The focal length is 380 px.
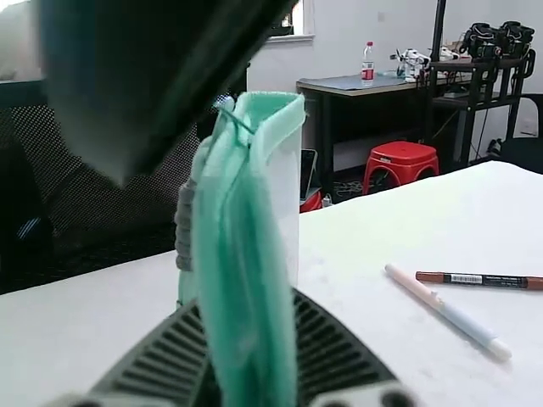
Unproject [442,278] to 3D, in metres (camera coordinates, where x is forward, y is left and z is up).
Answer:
(0.452, -0.209, -0.092)

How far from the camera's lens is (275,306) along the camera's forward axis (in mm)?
97

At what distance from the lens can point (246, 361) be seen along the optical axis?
3.73 inches

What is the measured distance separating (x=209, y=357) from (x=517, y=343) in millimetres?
372

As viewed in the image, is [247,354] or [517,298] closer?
[247,354]

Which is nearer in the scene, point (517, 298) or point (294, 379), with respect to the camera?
point (294, 379)

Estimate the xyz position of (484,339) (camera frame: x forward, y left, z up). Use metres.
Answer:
(0.356, -0.204, -0.129)

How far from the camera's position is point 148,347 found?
3.77 inches

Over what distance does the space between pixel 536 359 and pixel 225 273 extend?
0.369 m

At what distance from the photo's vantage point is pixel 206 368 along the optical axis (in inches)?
3.61

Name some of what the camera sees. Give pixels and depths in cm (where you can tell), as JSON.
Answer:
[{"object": "green pouch", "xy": [246, 253], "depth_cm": 9.7}, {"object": "red stool", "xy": [398, 161]}]

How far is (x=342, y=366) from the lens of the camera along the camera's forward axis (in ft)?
0.299

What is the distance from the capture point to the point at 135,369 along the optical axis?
89 mm

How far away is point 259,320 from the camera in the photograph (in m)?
0.096

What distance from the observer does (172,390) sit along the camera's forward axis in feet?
0.281

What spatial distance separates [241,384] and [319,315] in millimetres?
27

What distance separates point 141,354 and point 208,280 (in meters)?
0.023
